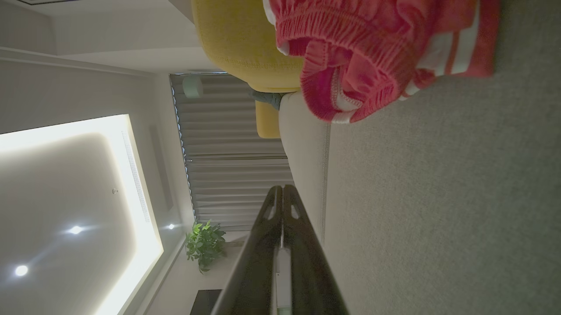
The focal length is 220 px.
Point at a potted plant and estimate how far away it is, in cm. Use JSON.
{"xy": [205, 241], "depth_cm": 360.5}
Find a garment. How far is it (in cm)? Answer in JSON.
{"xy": [363, 40], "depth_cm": 11.6}
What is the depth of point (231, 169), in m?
4.069
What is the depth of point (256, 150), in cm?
398.6
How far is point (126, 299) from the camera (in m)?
2.524
